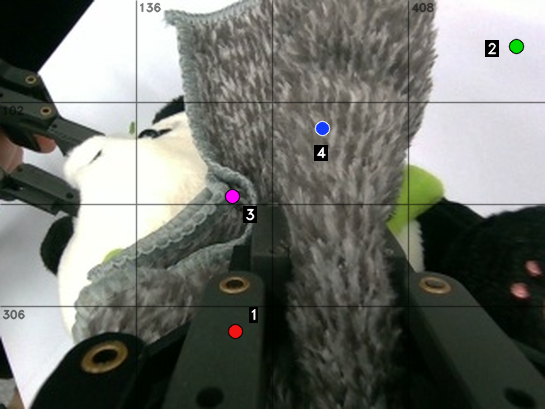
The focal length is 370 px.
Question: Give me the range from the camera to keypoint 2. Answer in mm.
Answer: ~195 millimeters

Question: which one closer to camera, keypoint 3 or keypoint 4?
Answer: Keypoint 4

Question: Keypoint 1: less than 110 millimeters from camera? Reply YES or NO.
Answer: YES

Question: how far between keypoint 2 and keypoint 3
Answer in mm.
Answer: ~182 millimeters

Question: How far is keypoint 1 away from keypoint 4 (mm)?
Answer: ~47 millimeters

